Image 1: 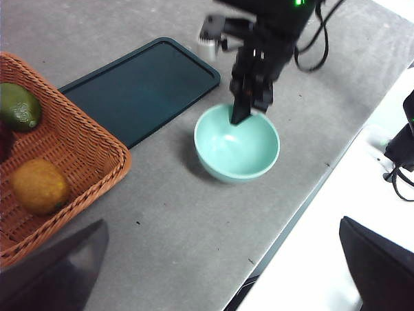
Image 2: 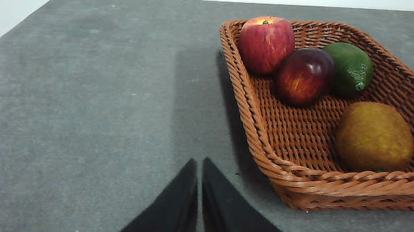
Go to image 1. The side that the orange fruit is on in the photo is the left.
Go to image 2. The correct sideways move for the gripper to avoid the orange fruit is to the left.
